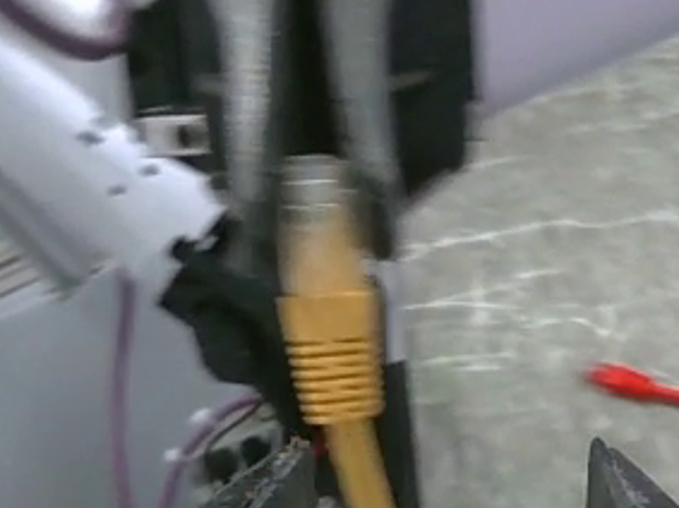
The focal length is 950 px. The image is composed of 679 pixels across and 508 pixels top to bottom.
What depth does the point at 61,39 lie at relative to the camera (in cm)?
35.6

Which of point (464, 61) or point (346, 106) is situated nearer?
point (346, 106)

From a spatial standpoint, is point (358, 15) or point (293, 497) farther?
point (358, 15)

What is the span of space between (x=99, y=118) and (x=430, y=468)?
0.785 feet

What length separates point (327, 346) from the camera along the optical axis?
0.156 meters

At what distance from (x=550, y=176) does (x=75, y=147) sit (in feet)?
1.032

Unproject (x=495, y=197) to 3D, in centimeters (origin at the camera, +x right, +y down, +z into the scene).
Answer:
(10.8, -3.8, 64.8)

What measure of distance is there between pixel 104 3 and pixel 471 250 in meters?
0.325

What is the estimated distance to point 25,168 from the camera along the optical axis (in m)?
0.468

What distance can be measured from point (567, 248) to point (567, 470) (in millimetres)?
167

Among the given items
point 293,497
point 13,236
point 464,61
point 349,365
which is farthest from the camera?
point 13,236

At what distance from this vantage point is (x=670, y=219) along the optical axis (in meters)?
0.546

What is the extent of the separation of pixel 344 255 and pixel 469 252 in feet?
1.550

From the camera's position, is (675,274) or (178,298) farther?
(675,274)

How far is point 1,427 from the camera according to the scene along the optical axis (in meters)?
0.743

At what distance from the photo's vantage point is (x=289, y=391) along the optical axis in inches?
20.06

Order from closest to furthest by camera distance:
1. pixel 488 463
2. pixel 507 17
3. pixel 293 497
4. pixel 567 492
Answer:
1. pixel 293 497
2. pixel 567 492
3. pixel 488 463
4. pixel 507 17

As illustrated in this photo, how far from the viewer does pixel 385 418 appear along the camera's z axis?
54.3 cm

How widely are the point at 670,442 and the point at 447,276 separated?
21.2 centimetres

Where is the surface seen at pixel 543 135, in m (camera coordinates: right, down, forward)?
(0.147, -0.085, 0.675)

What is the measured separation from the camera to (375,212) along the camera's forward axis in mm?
154

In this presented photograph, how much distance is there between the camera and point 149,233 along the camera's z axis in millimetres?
460

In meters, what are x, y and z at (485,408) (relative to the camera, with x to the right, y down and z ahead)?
(0.081, 0.085, 0.511)
